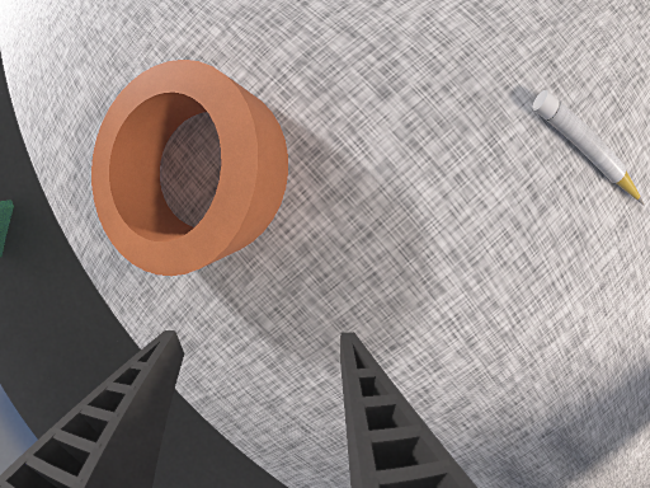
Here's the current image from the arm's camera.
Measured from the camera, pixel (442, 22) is 14.0 centimeters away.
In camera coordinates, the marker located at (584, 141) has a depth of 12.6 centimeters.
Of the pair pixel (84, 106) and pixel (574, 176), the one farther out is pixel (84, 106).
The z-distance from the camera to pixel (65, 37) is 18.1 centimeters.
